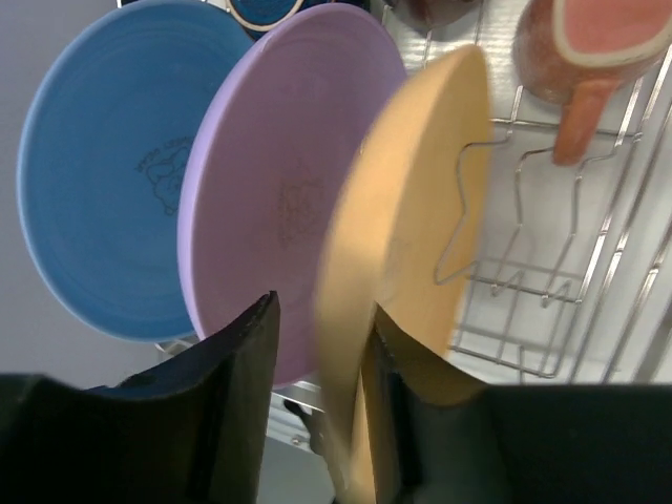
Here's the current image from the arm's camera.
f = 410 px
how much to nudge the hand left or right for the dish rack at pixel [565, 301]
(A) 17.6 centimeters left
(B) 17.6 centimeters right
B
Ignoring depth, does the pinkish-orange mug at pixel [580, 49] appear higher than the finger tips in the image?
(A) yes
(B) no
A
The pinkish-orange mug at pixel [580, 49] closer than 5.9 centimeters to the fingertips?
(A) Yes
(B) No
B
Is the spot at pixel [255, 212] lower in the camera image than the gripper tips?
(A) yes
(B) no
B
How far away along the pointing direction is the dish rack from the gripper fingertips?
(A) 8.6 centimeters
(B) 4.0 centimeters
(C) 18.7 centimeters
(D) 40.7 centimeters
A
